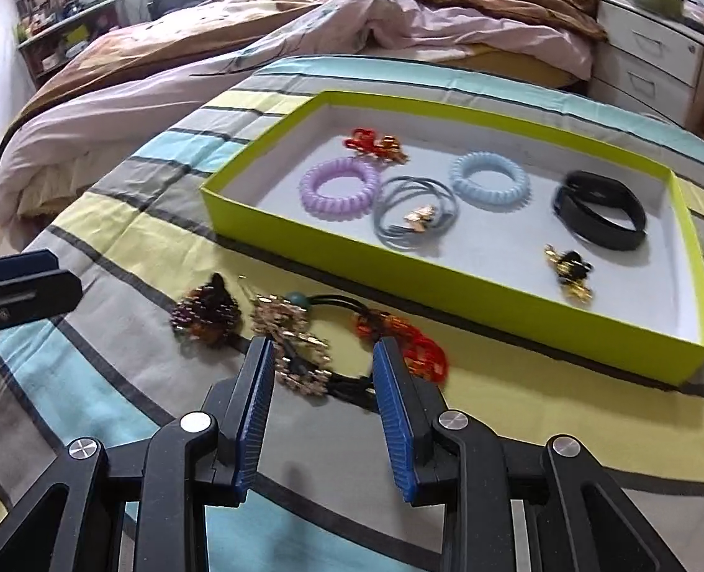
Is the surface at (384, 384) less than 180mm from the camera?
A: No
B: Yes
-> B
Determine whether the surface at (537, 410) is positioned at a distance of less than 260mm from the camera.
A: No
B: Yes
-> B
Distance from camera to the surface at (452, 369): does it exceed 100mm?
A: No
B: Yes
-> B
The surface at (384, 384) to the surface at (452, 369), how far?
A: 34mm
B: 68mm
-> B
